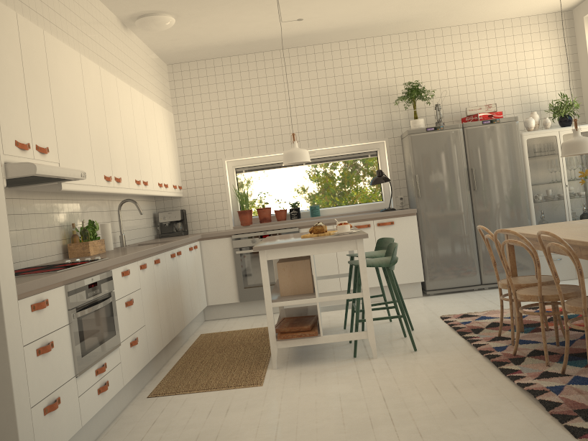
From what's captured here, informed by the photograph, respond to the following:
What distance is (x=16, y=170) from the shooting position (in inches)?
120

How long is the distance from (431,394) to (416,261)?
325cm

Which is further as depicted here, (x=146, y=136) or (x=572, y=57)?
(x=572, y=57)

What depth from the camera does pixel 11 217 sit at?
3752mm

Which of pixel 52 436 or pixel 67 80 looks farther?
pixel 67 80

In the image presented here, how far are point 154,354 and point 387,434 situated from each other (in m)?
2.06

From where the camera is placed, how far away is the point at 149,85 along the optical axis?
6.27m

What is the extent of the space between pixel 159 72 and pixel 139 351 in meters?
3.67

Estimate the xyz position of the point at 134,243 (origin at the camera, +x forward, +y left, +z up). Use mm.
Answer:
(6137, 1543, -226)

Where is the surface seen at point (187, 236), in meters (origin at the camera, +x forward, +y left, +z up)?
(6.42, 1.07, -0.16)

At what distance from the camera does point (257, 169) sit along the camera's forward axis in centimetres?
744

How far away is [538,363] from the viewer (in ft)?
12.5

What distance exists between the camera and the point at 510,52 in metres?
7.14

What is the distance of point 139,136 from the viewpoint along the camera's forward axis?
221 inches

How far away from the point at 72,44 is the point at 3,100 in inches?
48.9

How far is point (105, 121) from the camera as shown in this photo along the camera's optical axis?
185 inches

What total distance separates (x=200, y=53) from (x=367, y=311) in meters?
3.85

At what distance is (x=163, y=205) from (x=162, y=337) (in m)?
2.79

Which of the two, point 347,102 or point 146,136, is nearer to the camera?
point 146,136

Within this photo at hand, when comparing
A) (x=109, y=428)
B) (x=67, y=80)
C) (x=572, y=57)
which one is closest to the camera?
(x=109, y=428)

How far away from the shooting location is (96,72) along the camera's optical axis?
4.63 metres

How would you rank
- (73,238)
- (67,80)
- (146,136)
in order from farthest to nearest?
(146,136), (73,238), (67,80)

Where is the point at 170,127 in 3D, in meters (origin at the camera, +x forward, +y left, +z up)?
(7.02, 1.37, 1.03)
